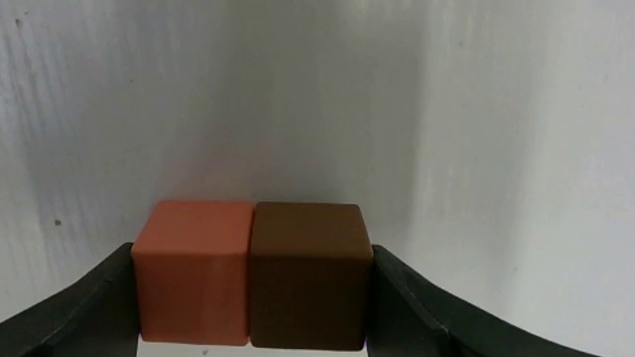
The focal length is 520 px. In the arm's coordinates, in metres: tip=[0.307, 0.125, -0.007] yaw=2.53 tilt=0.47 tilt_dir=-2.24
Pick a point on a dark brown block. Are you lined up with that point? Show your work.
Dark brown block: pixel (309, 249)
Where the gripper would land: (252, 259)
Offset right in the picture ≈ 0.014 m
Offset up in the picture ≈ 0.013 m
Picture right, in the arm's axes = (cos(yaw), sin(yaw)) = (cos(2.53), sin(2.53)) = (-0.819, 0.574)
Picture up, in the arm's axes = (-sin(yaw), cos(yaw)) = (-0.574, -0.819)
Move = offset right · picture right + offset up · picture up = 0.014 · (-0.819, 0.574) + 0.013 · (-0.574, -0.819) = (-0.019, -0.003) m
New position = tip + move = (0.307, 0.125) + (-0.019, -0.003) = (0.288, 0.122) m
Distance to move = √((-0.019)² + (-0.003)²) = 0.019 m
Lined up (within 0.02 m)? 0.019 < 0.02, so yes
